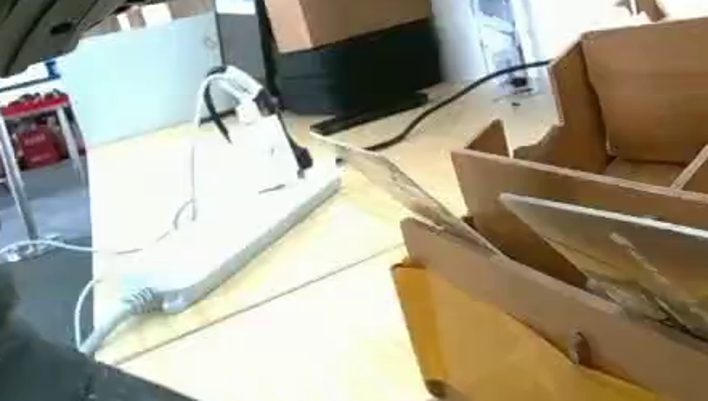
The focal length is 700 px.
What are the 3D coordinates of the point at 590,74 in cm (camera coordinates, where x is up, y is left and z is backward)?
(4.8, -9.0, -25.6)

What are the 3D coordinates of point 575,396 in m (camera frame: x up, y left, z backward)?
(-0.052, -0.059, -0.181)

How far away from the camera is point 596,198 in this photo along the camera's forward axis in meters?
0.17

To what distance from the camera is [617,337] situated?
0.15 metres

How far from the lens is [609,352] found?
160mm

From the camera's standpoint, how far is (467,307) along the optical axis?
0.751ft

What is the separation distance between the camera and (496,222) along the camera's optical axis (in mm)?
228

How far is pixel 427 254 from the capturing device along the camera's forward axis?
0.25 meters

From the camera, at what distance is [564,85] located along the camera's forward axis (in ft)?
0.84

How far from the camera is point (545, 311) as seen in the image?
18.3 cm

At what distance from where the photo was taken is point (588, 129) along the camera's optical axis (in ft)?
0.85

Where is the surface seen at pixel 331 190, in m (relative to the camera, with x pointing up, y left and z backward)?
(0.010, 0.018, -0.648)
